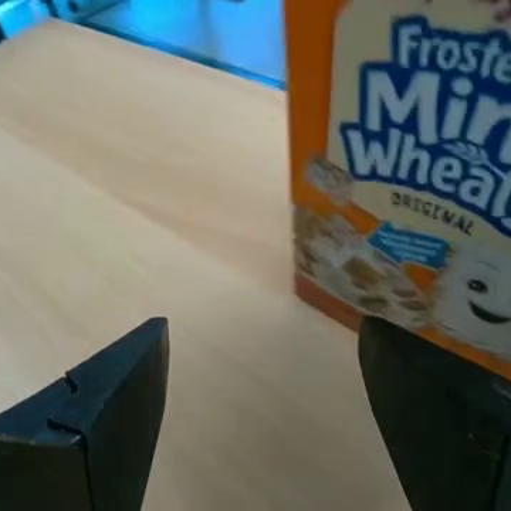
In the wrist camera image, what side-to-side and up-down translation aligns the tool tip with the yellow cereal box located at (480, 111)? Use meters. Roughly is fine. 0.03 right, 0.05 up
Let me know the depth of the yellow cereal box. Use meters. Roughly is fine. 0.08
